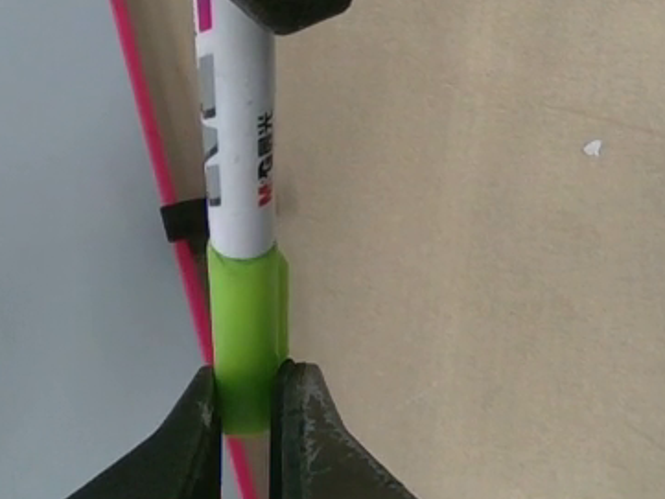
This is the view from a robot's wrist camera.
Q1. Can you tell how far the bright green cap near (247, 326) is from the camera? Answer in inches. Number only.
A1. 5.0

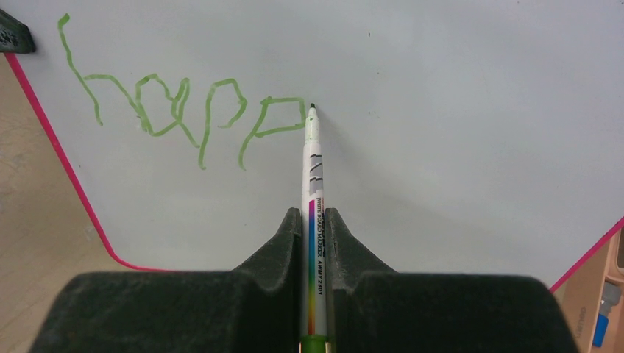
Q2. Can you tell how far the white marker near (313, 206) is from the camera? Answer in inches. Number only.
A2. 5.2

